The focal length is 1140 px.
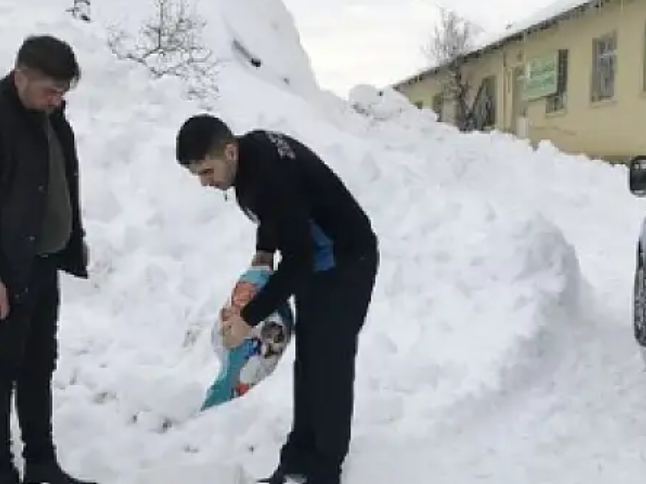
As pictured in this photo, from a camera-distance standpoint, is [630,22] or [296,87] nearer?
[296,87]

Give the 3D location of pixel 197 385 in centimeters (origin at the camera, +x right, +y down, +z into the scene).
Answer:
(-65, 76, 606)

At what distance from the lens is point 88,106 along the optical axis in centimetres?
903

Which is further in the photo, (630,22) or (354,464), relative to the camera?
(630,22)

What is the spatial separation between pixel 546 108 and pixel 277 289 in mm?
25197

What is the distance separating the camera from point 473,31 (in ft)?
140

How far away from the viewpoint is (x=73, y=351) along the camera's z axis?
6311 millimetres

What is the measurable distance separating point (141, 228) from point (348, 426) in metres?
3.13

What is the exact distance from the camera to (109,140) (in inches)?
334

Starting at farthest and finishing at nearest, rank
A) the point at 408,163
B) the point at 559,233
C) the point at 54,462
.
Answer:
the point at 408,163, the point at 559,233, the point at 54,462

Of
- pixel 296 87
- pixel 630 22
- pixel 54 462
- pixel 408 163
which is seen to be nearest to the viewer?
pixel 54 462

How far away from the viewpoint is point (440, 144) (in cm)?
1893

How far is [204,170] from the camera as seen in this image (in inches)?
174

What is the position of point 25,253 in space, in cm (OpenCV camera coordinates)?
(-110, 5, 442)

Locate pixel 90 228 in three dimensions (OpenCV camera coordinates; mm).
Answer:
(-1480, -78, 7567)

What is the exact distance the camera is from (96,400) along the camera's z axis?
5.82 meters

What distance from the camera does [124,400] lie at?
19.1 ft

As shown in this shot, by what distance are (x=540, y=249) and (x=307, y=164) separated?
12.8 ft

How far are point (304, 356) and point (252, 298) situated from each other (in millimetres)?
438

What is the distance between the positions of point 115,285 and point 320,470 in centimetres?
267

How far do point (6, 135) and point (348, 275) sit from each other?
1431 millimetres

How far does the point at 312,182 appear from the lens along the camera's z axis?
4715mm
